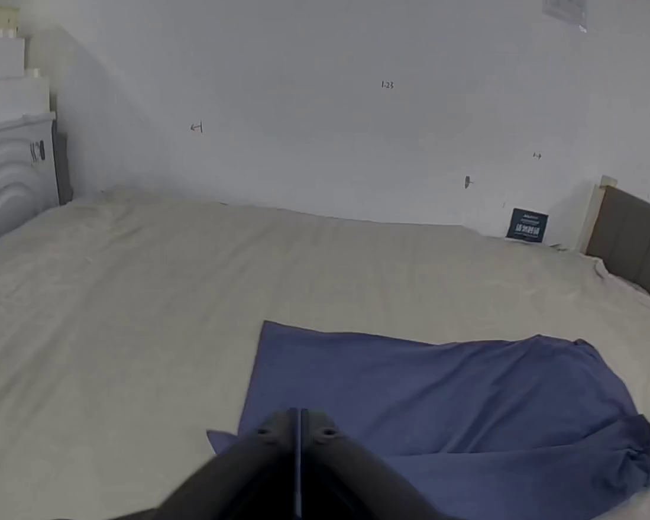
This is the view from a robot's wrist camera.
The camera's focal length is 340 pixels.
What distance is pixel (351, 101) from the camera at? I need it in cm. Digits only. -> 103.9
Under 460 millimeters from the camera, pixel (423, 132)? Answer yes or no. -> no
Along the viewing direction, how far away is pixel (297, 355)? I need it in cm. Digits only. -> 46.8
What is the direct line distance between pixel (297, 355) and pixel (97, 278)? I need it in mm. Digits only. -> 437
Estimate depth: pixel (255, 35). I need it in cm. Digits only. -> 94.6
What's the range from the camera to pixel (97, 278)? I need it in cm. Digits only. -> 56.6
